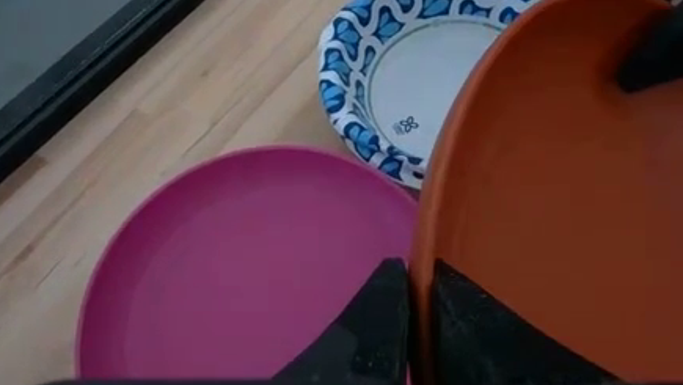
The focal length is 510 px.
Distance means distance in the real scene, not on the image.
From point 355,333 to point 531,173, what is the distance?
0.098m

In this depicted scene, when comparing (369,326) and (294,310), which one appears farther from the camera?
(294,310)

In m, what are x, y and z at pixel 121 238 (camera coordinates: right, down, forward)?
(-0.118, 0.025, 0.281)

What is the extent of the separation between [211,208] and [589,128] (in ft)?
0.700

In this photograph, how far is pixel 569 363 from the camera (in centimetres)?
6.1

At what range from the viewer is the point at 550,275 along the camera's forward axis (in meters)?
0.143

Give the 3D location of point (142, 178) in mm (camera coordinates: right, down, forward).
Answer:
(-159, -11, 416)

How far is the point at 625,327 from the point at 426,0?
0.922 feet

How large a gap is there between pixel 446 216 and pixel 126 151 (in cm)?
37.1

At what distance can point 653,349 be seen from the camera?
15.6 centimetres

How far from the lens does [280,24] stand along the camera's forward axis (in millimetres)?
497

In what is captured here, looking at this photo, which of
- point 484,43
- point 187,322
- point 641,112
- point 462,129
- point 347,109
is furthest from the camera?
point 484,43

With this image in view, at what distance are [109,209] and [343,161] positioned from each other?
0.208 m

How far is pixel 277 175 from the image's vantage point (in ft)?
1.019

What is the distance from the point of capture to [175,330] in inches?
10.92

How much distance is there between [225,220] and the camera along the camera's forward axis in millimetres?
303

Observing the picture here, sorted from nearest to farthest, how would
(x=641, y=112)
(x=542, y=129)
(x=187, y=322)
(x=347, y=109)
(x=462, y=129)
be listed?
1. (x=462, y=129)
2. (x=542, y=129)
3. (x=641, y=112)
4. (x=187, y=322)
5. (x=347, y=109)

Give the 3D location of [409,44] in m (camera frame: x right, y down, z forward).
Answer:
(0.050, -0.109, 0.375)

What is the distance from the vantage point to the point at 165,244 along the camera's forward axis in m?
0.292

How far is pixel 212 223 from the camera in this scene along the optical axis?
0.991ft

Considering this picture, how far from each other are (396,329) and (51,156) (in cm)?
43.9

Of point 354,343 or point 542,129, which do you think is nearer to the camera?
point 354,343

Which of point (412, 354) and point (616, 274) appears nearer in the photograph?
point (412, 354)
